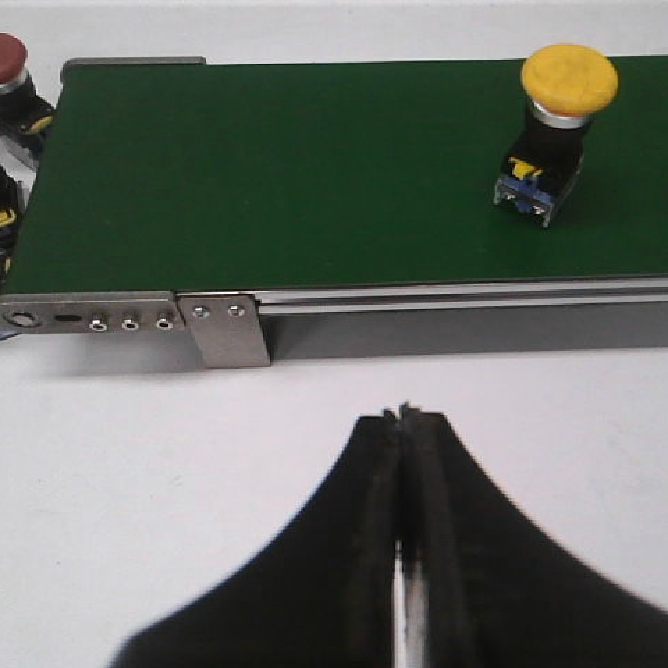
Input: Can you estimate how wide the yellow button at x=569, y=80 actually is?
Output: Around 0.038 metres
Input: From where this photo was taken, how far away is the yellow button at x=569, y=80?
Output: Around 0.277 metres
